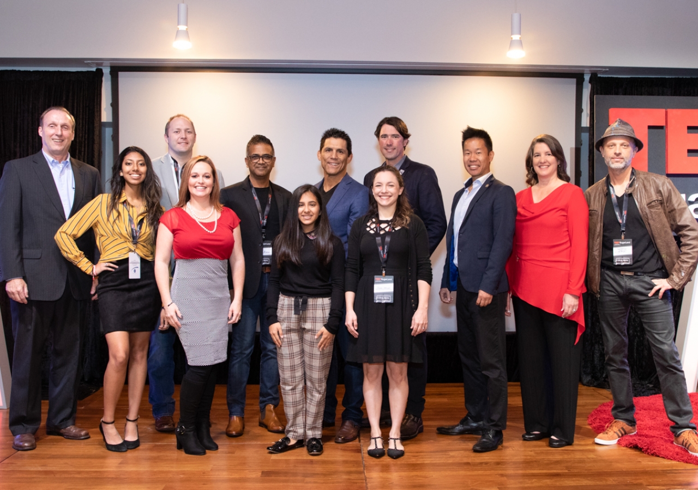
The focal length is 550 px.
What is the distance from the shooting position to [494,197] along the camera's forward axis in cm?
323

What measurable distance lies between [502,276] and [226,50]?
10.1ft

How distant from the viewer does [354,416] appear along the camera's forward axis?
342 cm

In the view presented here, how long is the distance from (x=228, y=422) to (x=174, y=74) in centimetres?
296

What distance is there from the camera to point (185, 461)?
3.02 metres

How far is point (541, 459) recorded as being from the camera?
10.1ft

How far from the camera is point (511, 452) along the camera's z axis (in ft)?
10.4

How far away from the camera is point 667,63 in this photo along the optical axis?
16.1 feet

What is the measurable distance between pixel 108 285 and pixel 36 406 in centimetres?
96

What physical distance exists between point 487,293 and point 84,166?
2.64 m

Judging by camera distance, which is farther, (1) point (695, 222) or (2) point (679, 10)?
(2) point (679, 10)

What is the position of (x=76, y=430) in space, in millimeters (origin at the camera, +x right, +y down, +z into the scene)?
(-1686, 1147, 3398)

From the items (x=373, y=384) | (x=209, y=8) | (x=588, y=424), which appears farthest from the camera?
(x=209, y=8)

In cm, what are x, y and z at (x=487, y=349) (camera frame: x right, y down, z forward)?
(82, 62, 326)

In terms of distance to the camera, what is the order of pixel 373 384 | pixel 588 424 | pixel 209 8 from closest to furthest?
pixel 373 384 < pixel 588 424 < pixel 209 8

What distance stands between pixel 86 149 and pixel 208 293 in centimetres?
252

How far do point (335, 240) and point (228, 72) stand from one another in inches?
94.9

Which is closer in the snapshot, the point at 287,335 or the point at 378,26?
the point at 287,335

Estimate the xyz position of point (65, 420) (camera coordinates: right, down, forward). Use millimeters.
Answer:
(-1777, 1103, 3451)

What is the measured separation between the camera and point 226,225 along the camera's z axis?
10.3ft

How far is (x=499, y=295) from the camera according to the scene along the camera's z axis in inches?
129

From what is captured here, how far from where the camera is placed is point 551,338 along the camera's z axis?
3250 millimetres
